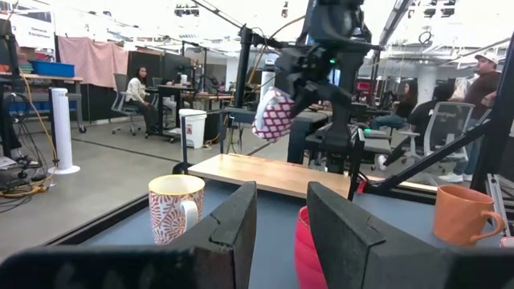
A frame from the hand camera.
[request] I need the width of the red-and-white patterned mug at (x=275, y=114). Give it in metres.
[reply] About 0.077 metres, judging by the image.
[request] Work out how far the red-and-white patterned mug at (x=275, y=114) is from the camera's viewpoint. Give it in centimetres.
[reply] Somewhere near 52.9 centimetres.
